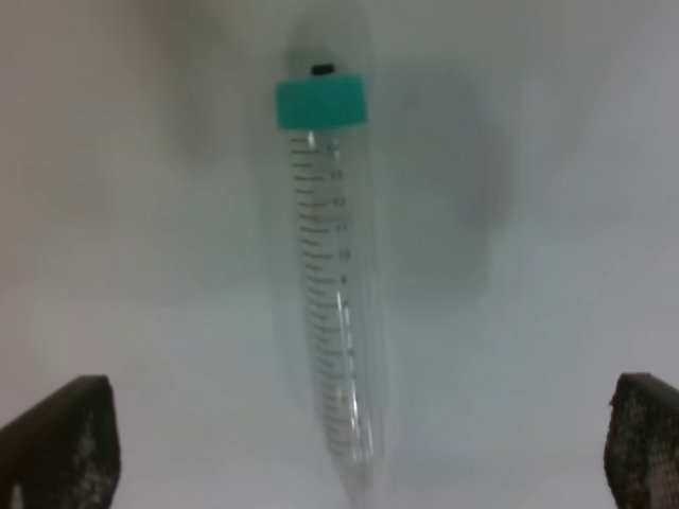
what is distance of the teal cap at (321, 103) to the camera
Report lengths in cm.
14.8 centimetres.
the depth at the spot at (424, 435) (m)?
0.185 metres.
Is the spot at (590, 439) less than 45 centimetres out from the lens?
Yes.
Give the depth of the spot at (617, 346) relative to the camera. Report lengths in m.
0.177 metres.
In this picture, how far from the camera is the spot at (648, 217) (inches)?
6.7 inches.
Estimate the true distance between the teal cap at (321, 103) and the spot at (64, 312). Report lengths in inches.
3.6 inches.
